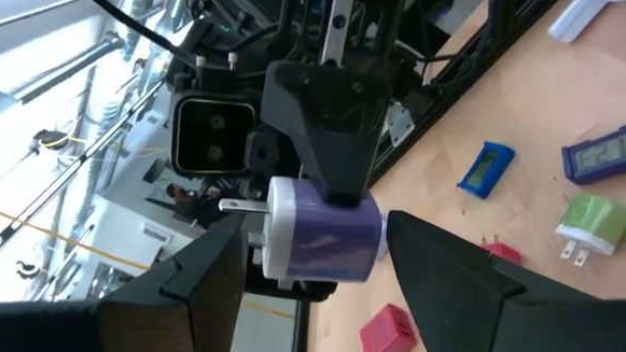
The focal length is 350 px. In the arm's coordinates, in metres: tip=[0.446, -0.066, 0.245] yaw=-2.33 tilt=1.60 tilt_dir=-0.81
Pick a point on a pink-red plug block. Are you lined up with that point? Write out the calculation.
Pink-red plug block: pixel (387, 335)
Spot straight below the gripper: (316, 222)
Error right in the picture ≈ -0.147 m, after correcting for the viewing angle (in raw pixels, the point is right of the landing spot)
Error up in the picture ≈ 0.210 m, after correcting for the viewing angle (in raw pixels, the point is below the landing spot)
Picture right, in the arm's axes = (cos(yaw), sin(yaw)) = (cos(-2.33), sin(-2.33)) = (-0.688, -0.725)
Picture up, in the arm's axes = (-sin(yaw), cos(yaw)) = (0.725, -0.688)
Move = error right * picture right + error up * picture up = -0.147 * (-0.688, -0.725) + 0.210 * (0.725, -0.688) = (0.253, -0.038) m
Target = tip + move = (0.446, -0.066) + (0.253, -0.038) = (0.699, -0.104) m
Distance to move = sqrt(0.253^2 + (-0.038)^2) = 0.256 m
Lined up (within 0.02 m)? 0.256 >= 0.02, so no
